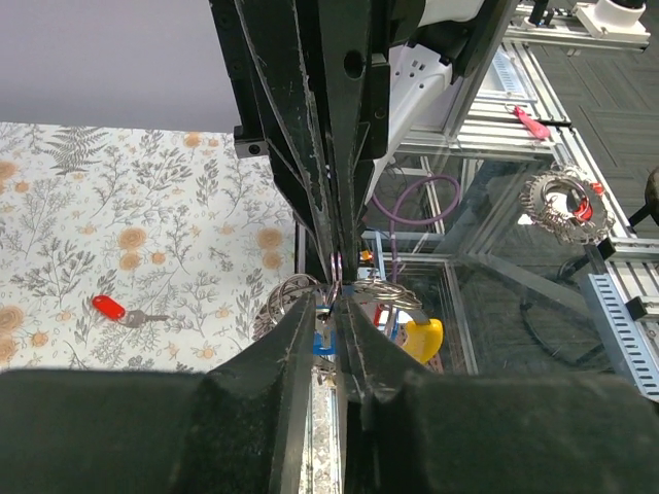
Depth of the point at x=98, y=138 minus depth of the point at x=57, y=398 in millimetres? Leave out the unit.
668
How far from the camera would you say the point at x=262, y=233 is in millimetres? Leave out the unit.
622
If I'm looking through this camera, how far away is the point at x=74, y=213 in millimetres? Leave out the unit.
606
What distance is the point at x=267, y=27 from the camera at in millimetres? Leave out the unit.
141
